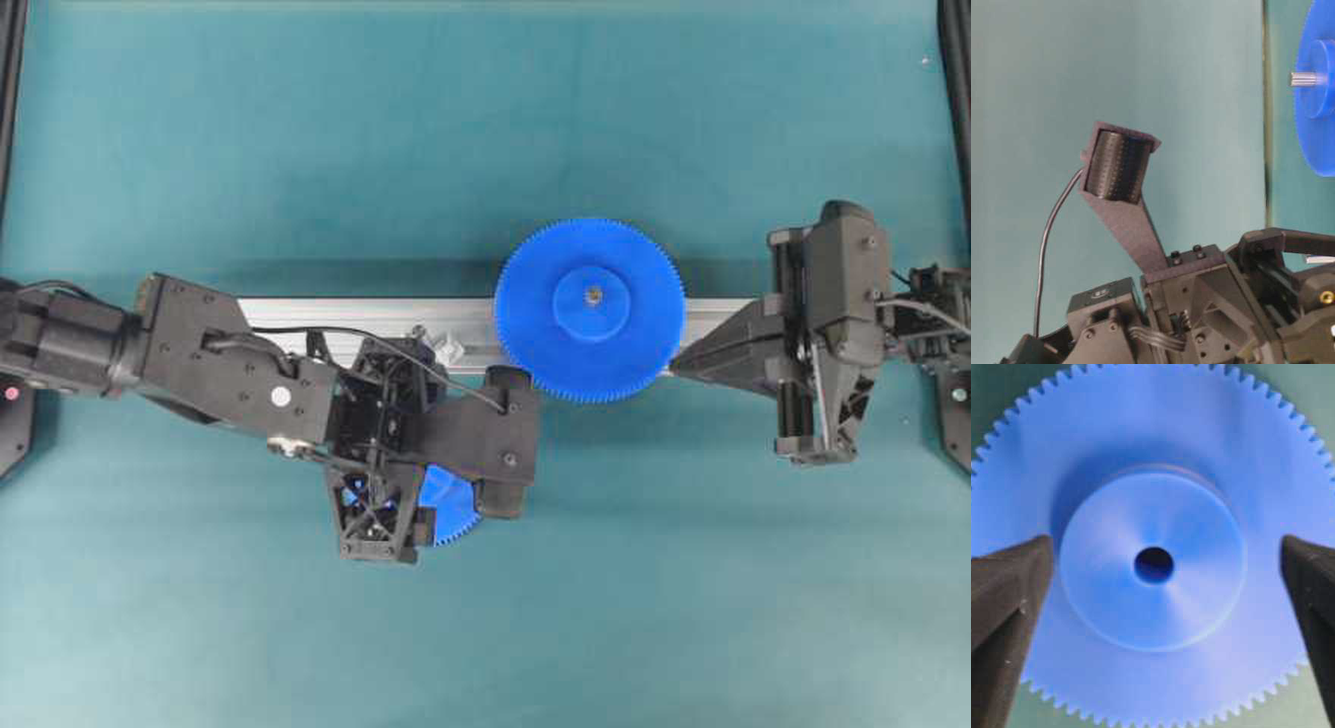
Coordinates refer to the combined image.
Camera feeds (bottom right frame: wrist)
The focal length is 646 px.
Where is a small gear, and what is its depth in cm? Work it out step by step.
Pixel: (1150, 549)
Edges: (1069, 370), (1252, 705)
Size in pixels = √((1252 − 1069)² + (705 − 370)²) = 382 px
Physical size ≈ 12.2 cm
Depth = focal length × physical size ÷ size in pixels = 646 × 12.2 ÷ 382 = 20.6 cm
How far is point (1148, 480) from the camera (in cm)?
18.4
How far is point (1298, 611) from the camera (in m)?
0.153
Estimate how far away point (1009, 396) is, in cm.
20.6
